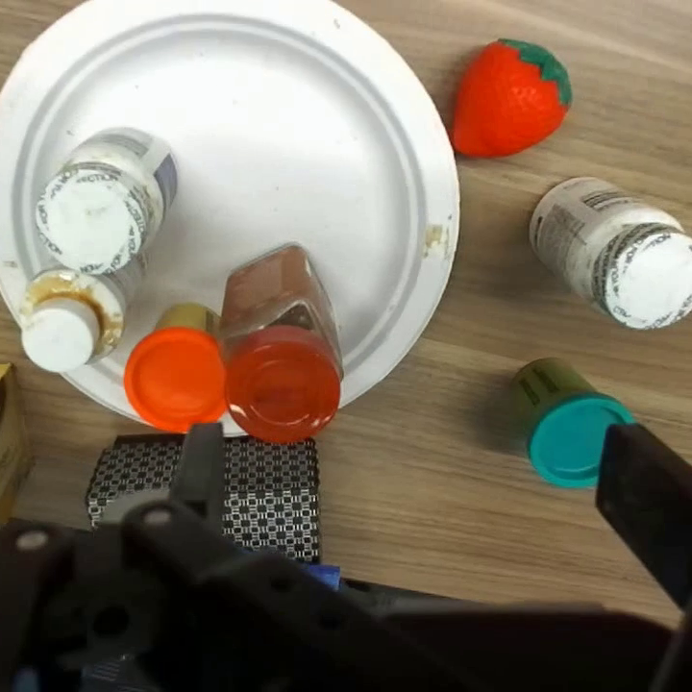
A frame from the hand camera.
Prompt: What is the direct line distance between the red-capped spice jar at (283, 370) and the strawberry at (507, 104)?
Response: 141 mm

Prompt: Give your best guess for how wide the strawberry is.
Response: 45 mm

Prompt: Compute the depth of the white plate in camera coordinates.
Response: 320 mm

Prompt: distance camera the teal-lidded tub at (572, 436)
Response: 338 mm

